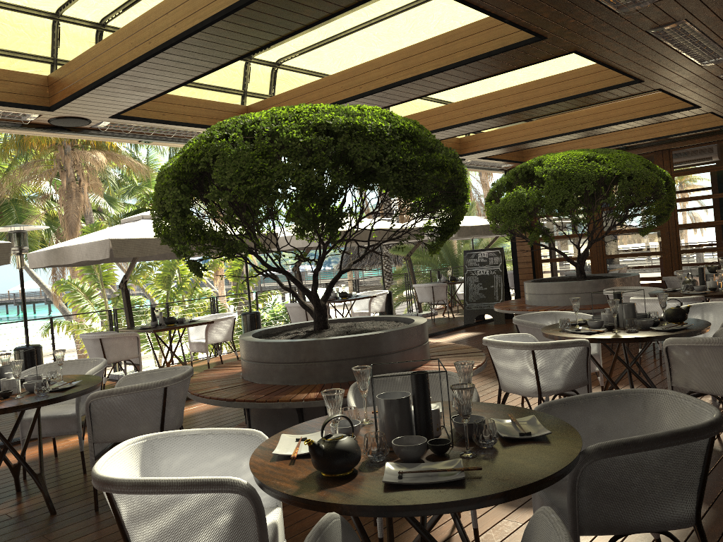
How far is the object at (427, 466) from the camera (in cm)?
188.2
